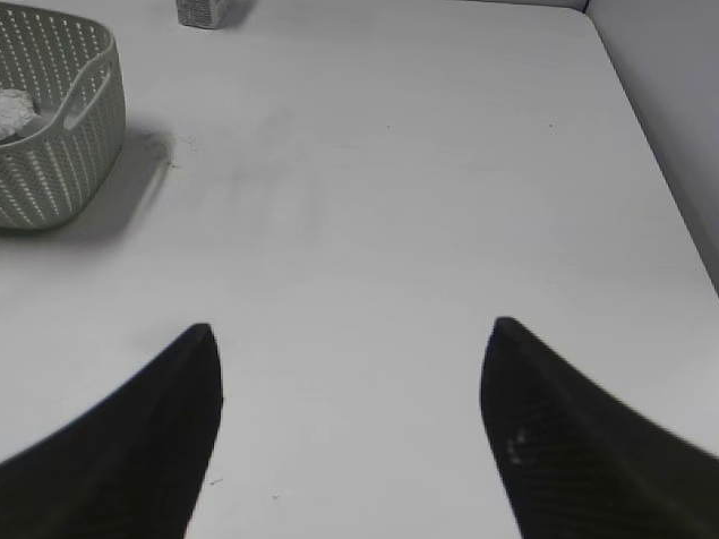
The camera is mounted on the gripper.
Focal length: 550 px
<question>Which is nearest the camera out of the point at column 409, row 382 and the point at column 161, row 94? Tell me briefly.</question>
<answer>Should be the point at column 409, row 382.</answer>
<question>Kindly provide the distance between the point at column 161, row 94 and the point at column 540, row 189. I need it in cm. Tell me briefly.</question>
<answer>Looks like 34.6 centimetres.</answer>
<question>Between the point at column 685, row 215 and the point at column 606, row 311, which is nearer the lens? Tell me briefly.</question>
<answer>Should be the point at column 606, row 311.</answer>
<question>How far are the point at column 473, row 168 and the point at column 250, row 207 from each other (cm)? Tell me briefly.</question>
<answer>Just about 18.8 centimetres.</answer>
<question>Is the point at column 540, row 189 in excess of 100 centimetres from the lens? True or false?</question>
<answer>false</answer>
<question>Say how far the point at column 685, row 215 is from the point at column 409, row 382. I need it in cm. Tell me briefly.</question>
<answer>Straight line: 30.8 centimetres.</answer>
